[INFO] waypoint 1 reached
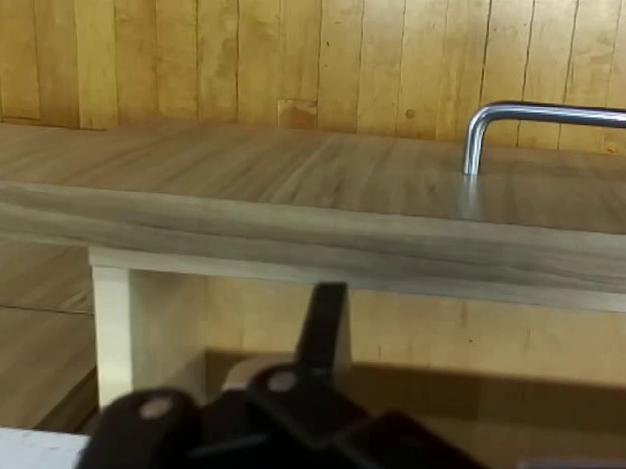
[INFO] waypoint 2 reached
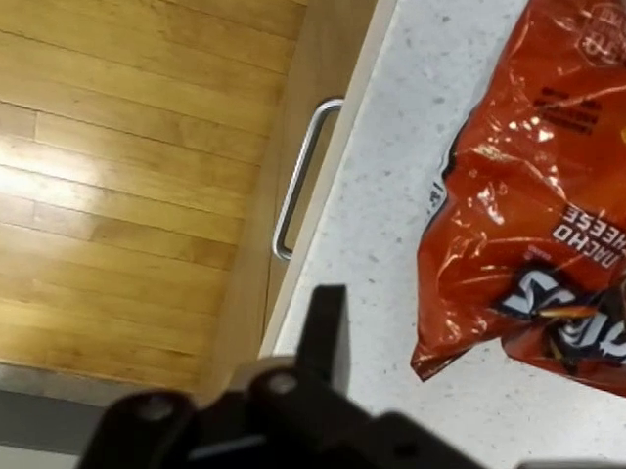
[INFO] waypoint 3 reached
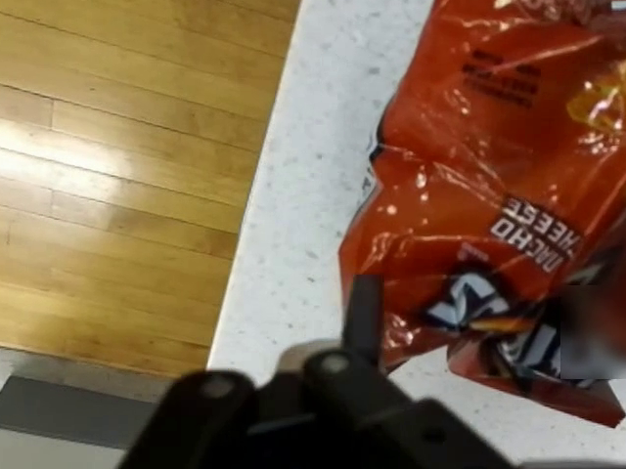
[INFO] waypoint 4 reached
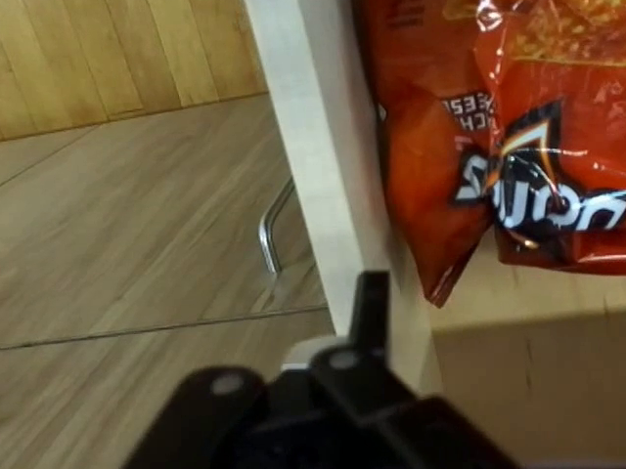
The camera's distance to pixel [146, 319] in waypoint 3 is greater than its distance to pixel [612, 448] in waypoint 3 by 1.104 m.
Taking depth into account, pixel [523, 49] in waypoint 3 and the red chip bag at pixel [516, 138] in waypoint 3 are 0.018 m apart.
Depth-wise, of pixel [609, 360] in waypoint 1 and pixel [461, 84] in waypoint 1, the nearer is pixel [609, 360] in waypoint 1.
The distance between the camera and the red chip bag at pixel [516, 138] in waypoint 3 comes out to 0.146 m.
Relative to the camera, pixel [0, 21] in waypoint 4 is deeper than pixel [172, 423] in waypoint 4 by 0.942 m.
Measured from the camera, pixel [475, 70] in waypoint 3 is 0.145 m away.
